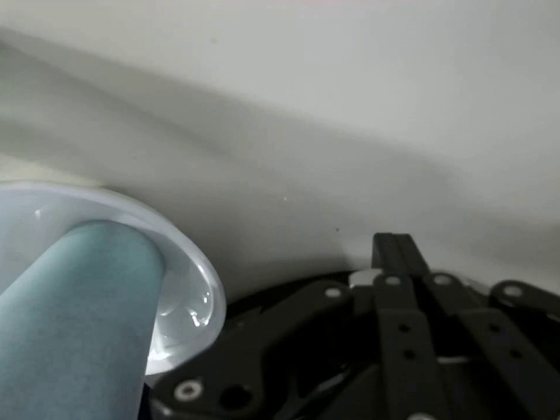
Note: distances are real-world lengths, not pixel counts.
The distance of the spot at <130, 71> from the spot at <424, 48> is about 0.119 meters.
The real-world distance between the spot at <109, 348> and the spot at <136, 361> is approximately 0.017 meters.
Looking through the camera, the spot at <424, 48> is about 0.165 meters away.
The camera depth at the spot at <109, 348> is 0.172 meters.
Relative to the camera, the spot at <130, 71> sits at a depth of 0.181 meters.
